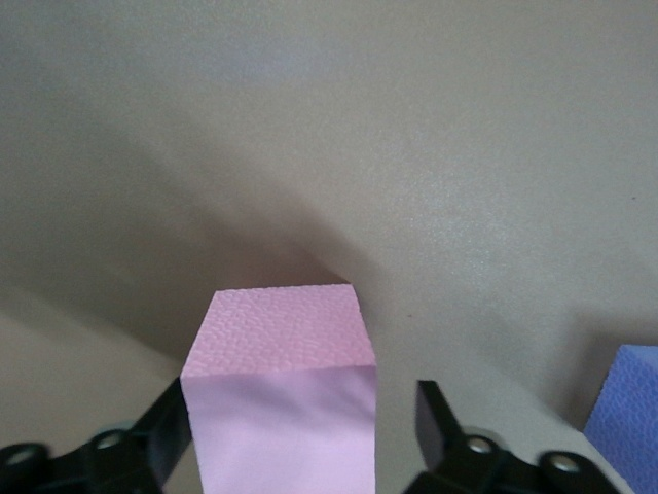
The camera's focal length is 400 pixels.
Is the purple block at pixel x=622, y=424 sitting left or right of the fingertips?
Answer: That's right.
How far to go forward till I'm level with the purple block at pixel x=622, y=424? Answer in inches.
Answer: 1.0 in or so.
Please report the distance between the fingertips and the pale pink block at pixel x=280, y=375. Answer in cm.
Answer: About 6.0 cm from the pale pink block at pixel x=280, y=375.
